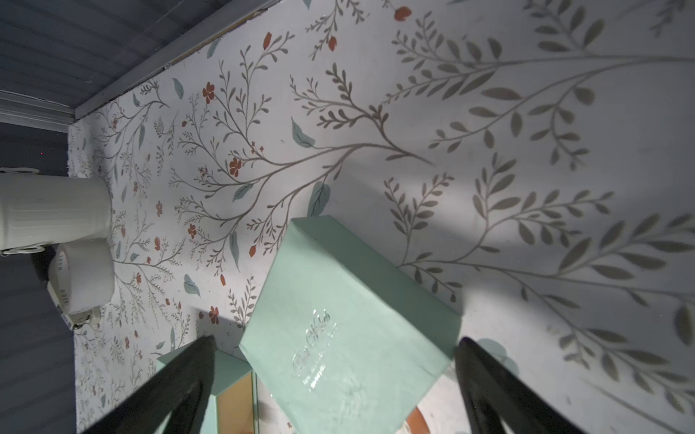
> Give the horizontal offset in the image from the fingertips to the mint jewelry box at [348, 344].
4mm right
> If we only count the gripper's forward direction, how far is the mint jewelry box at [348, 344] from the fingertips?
7mm
